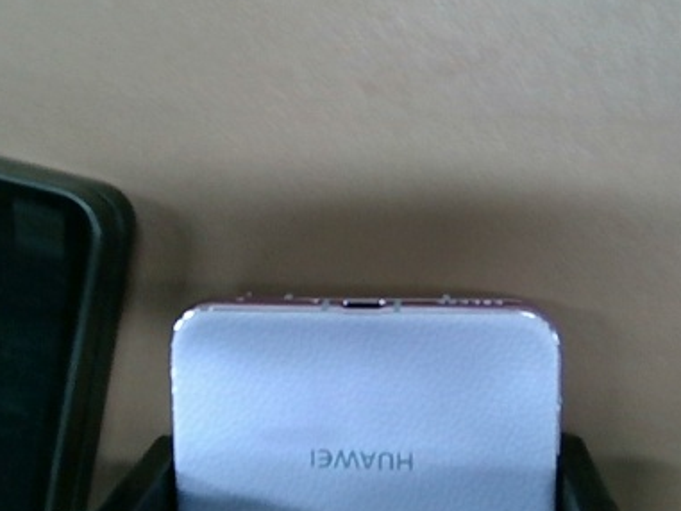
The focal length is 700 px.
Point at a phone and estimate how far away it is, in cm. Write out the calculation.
Pixel: (365, 442)
Opposite edges: (176, 459), (556, 459)
Size in the image = 556 - 176 = 380 px
Physical size ≈ 7.1 cm
Depth = focal length × physical size / size in the image = 700 × 7.1 / 380 = 13.1 cm
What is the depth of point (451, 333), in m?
0.13
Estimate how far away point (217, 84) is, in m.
0.14
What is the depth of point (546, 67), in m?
0.14
